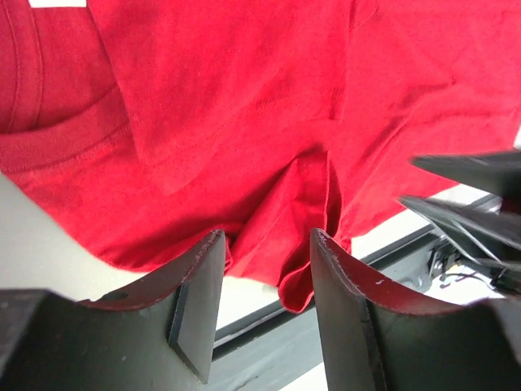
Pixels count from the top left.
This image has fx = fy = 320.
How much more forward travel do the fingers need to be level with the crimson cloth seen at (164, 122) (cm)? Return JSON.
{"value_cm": 6.4}
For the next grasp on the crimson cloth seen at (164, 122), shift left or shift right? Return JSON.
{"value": "left"}
